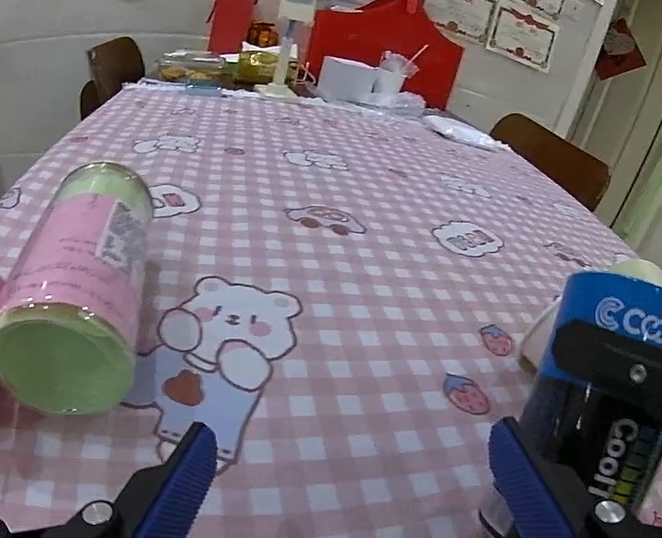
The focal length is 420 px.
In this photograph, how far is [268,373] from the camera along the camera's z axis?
207 millimetres

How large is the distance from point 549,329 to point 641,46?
2.447 meters

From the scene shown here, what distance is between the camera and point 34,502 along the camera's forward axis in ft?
0.383

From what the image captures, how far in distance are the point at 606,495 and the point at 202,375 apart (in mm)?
181

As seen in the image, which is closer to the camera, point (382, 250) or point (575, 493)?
point (575, 493)

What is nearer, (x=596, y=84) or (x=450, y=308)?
(x=450, y=308)

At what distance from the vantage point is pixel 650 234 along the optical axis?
1882 millimetres

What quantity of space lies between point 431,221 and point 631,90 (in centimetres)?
224.6

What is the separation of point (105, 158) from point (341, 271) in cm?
28.3

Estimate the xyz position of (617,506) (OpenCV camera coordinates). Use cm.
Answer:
(5.9, 4.7, 6.2)

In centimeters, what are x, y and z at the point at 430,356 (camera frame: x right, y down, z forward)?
(6.0, 5.2, 24.5)

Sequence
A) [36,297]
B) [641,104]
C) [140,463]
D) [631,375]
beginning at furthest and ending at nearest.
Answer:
[641,104]
[140,463]
[36,297]
[631,375]

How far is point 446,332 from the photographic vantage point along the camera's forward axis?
270 millimetres

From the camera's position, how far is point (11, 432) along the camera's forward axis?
5.41 inches

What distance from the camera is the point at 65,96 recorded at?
106.2 centimetres

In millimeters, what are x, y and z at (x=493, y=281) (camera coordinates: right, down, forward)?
(139, 9, 345)

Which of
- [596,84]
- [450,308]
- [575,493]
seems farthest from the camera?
[596,84]

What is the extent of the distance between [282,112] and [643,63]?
86.29 inches

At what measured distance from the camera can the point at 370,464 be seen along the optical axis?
174 mm

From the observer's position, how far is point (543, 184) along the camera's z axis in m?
0.712

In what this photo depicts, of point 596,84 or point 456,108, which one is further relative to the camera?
point 596,84

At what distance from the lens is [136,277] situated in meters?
0.176

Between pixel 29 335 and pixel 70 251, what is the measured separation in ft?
0.127
